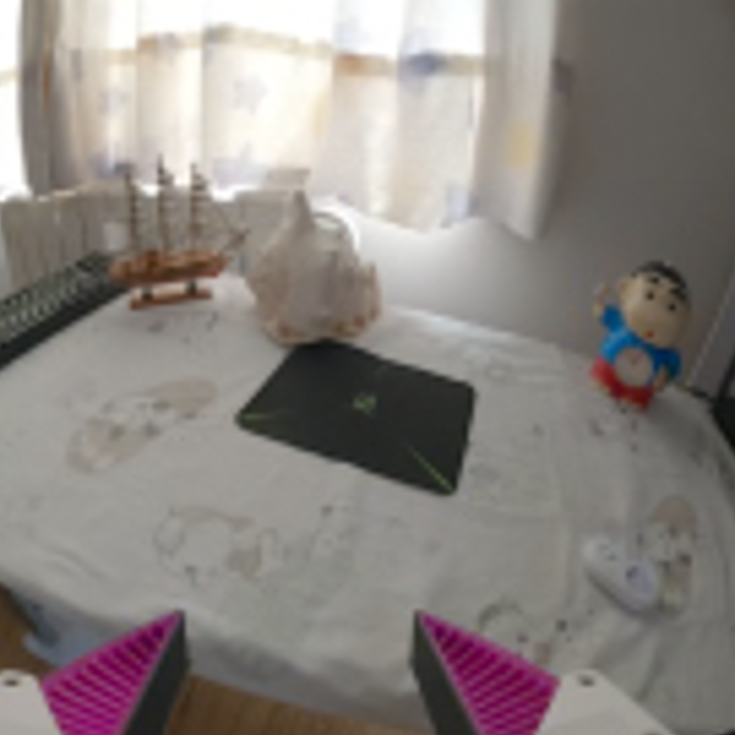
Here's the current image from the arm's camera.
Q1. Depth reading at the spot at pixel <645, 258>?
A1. I'd say 867 mm.

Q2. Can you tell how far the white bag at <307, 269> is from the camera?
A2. It's about 623 mm away.

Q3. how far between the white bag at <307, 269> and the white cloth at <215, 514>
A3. Just about 347 mm.

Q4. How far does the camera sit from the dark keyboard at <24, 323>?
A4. That's 559 mm.

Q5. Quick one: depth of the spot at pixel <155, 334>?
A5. The depth is 636 mm.

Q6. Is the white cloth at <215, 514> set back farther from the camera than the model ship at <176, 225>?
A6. No

